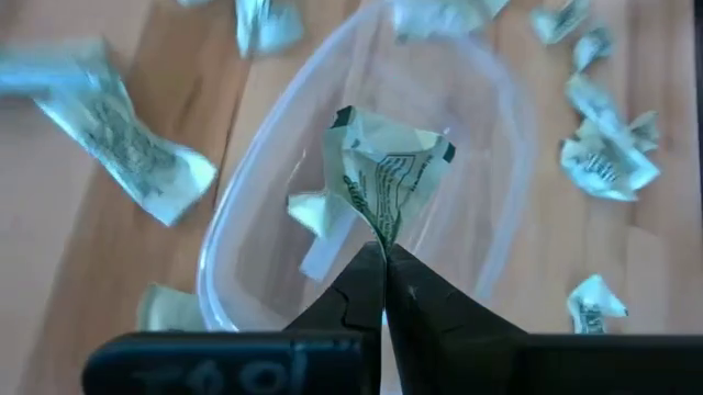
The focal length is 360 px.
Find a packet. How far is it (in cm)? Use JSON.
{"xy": [594, 305], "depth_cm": 20.8}
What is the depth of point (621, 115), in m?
0.243
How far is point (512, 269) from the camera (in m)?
0.199
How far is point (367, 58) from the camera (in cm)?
18.0
